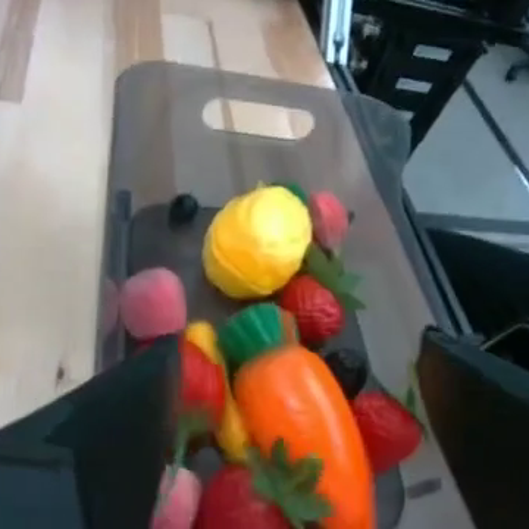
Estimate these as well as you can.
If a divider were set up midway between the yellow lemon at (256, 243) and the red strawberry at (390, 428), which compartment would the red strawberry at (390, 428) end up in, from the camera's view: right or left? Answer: Right.
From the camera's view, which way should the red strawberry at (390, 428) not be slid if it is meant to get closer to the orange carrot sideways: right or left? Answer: Right.
